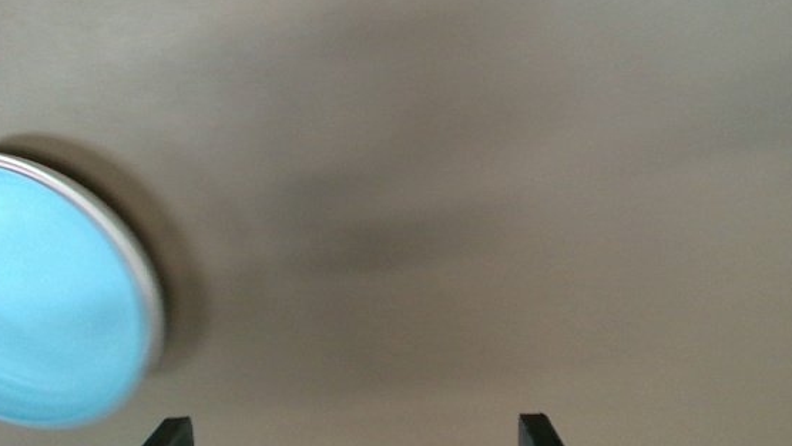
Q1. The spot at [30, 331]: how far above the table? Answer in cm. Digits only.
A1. 3.3

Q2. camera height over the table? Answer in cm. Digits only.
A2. 29.8

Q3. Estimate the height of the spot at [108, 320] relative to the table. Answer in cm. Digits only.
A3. 2.8

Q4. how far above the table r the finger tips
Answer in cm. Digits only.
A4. 18.0

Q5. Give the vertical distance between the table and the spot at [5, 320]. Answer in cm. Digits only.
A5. 3.4

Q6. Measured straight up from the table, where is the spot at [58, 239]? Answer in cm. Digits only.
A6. 2.4

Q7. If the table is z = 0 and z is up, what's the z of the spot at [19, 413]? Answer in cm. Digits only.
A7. 5.5

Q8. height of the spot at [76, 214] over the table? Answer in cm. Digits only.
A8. 2.4

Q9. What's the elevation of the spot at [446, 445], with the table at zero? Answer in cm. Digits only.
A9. 0.0

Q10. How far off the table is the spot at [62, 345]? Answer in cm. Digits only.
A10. 3.3

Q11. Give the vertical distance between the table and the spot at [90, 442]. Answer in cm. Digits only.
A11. 1.8

